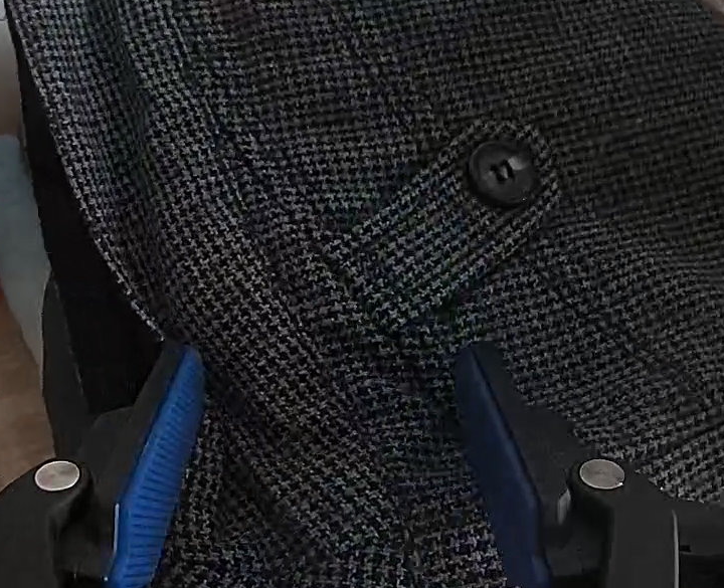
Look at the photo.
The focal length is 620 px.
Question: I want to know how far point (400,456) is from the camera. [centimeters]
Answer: It's roughly 11.5 centimeters from the lens.

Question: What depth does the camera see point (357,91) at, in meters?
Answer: It's 0.154 meters away.

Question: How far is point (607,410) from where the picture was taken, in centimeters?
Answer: Point (607,410) sits about 12.4 centimeters away.

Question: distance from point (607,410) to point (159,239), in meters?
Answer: My estimate is 0.103 meters.

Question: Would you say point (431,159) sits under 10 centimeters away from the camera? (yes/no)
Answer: No

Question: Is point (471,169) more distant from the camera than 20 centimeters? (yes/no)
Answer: No

